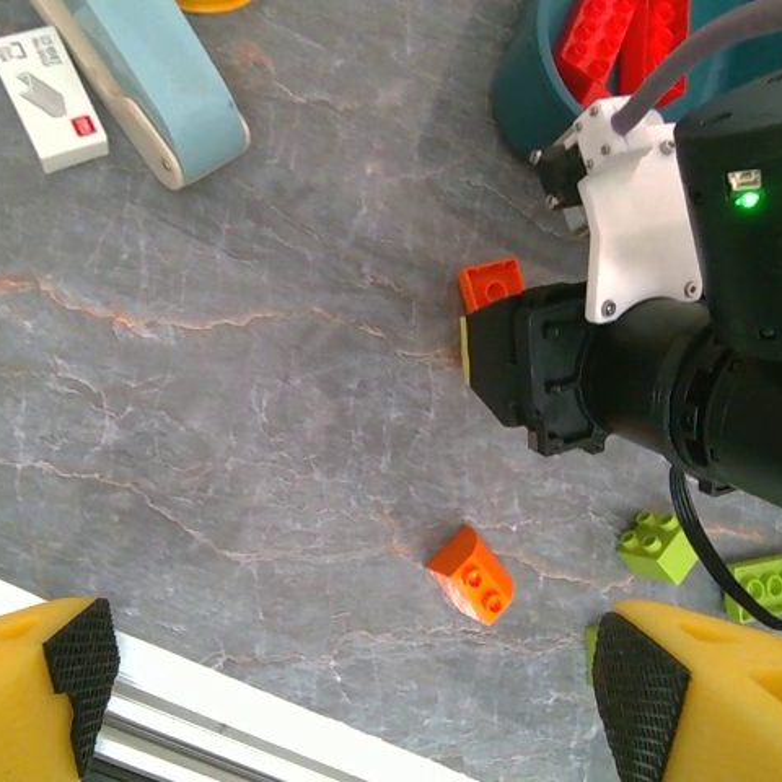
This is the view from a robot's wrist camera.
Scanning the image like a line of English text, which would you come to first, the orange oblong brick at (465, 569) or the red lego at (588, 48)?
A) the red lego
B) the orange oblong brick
B
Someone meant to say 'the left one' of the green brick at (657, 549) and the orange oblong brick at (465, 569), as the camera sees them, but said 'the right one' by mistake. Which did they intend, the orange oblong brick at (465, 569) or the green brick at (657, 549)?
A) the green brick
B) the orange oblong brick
B
